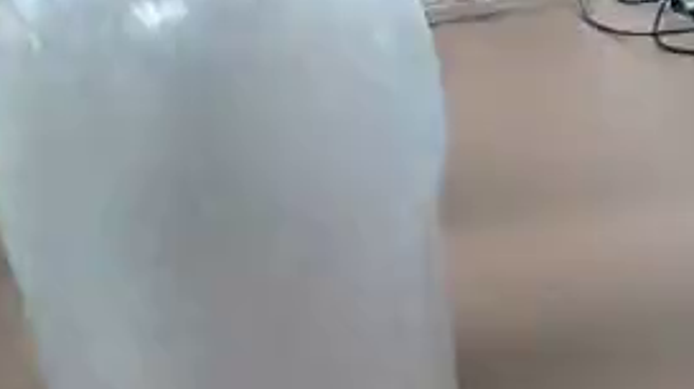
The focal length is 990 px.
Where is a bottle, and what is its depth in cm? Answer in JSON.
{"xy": [235, 268], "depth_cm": 16.0}
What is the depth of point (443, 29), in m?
1.157
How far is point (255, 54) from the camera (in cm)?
15.4
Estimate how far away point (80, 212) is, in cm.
15.8
